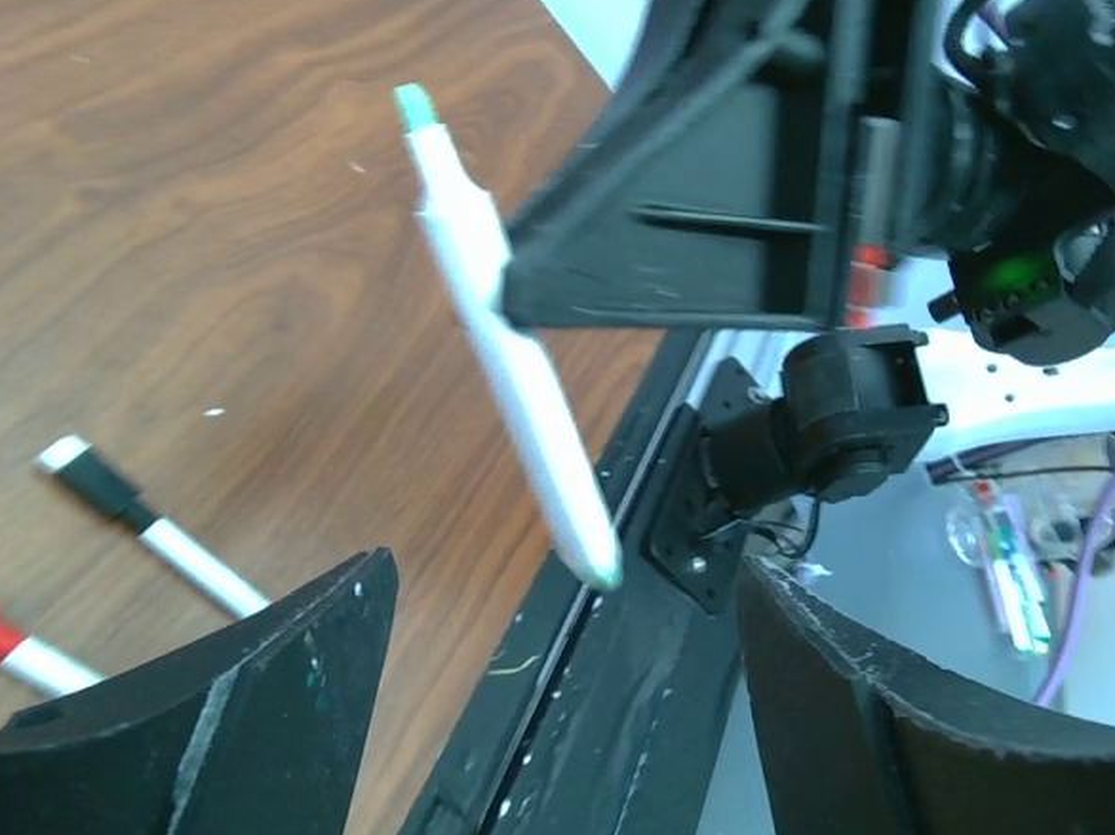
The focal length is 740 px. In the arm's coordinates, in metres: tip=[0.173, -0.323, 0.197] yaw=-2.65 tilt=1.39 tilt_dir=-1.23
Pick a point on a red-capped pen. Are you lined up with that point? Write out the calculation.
Red-capped pen: pixel (21, 643)
Where the gripper would land if lowered vertically: (258, 696)
Error right in the picture ≈ -0.075 m
Error up in the picture ≈ 0.005 m
Picture right, in the arm's axes = (cos(yaw), sin(yaw)) = (cos(-2.65), sin(-2.65)) = (-0.882, -0.472)
Picture up, in the arm's axes = (-sin(yaw), cos(yaw)) = (0.472, -0.882)
Move = error right × picture right + error up × picture up = -0.075 × (-0.882, -0.472) + 0.005 × (0.472, -0.882) = (0.069, 0.031) m
Target = tip + move = (0.173, -0.323) + (0.069, 0.031) = (0.242, -0.292) m
Length of the move = √(0.069² + 0.031²) = 0.076 m
Lined up (within 0.02 m)? 0.076 ≥ 0.02, so no
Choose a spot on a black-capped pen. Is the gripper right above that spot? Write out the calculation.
Black-capped pen: pixel (136, 520)
Where the gripper would land if lowered vertically: (258, 696)
Error right in the picture ≈ -0.056 m
Error up in the picture ≈ 0.052 m
Picture right, in the arm's axes = (cos(yaw), sin(yaw)) = (cos(-2.65), sin(-2.65)) = (-0.882, -0.472)
Picture up, in the arm's axes = (-sin(yaw), cos(yaw)) = (0.472, -0.882)
Move = error right × picture right + error up × picture up = -0.056 × (-0.882, -0.472) + 0.052 × (0.472, -0.882) = (0.074, -0.019) m
Target = tip + move = (0.173, -0.323) + (0.074, -0.019) = (0.247, -0.342) m
Length of the move = √(0.074² + (-0.019)²) = 0.076 m
Lined up (within 0.02 m)? 0.076 ≥ 0.02, so no
